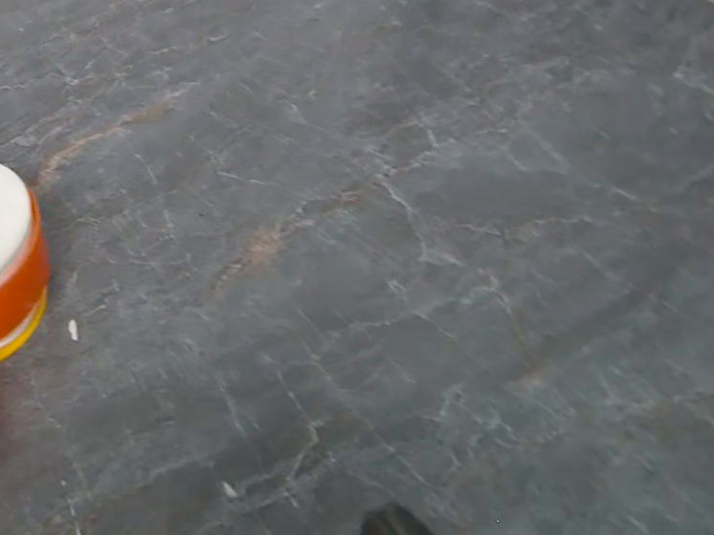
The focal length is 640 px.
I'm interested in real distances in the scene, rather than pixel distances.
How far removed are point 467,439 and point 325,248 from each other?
82 millimetres

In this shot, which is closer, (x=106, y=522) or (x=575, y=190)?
(x=106, y=522)

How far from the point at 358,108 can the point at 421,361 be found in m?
0.125

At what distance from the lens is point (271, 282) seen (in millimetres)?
265

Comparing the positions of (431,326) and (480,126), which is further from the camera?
(480,126)

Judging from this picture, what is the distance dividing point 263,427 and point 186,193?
106 millimetres

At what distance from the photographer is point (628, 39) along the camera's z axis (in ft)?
1.204

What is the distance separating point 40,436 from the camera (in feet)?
0.709

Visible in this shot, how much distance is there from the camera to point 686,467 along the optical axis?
248 mm

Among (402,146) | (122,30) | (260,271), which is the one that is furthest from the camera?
(122,30)

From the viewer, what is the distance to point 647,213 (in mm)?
305

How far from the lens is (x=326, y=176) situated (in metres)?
0.299

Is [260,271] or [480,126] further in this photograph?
[480,126]

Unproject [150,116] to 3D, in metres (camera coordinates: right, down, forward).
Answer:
(-0.103, -0.071, 0.311)

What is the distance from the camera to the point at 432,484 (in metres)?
0.231

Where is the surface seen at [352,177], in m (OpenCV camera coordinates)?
(-0.004, -0.038, 0.301)

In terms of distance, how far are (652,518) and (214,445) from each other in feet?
0.417

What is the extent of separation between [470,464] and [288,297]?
78 millimetres

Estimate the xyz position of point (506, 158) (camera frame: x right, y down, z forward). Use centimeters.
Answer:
(5.9, -4.6, 31.6)

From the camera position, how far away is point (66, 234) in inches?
10.41

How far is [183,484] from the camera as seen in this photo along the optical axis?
21.7 centimetres

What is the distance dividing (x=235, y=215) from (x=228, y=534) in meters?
0.122

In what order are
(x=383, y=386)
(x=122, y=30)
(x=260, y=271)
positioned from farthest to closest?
(x=122, y=30)
(x=260, y=271)
(x=383, y=386)
